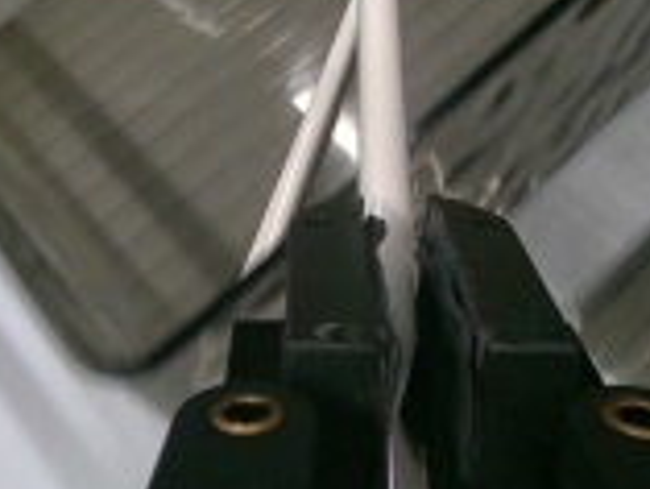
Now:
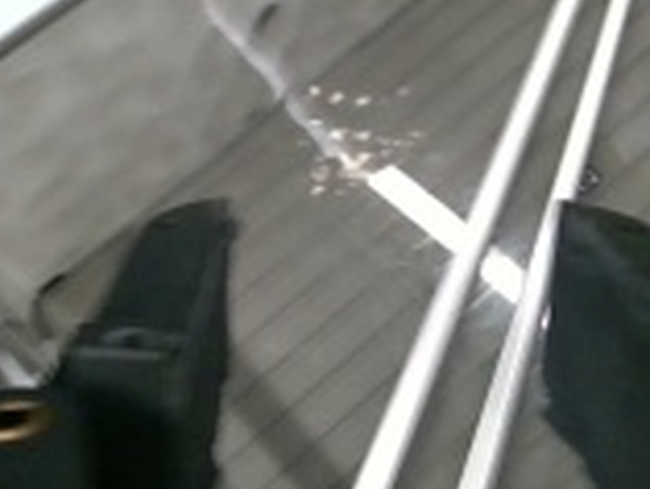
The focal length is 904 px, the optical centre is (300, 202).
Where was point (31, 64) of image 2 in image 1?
out of view
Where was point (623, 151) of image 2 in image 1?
out of view
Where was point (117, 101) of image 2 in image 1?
out of view
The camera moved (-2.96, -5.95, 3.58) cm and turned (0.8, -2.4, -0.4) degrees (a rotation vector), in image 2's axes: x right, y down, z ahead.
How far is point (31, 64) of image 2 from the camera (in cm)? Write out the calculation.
Same point in image 1: out of view, so can't triangulate
Estimated depth ≈ 18.9 cm
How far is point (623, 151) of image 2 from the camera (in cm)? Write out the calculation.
Same point in image 1: out of view, so can't triangulate
Estimated depth ≈ 22.6 cm
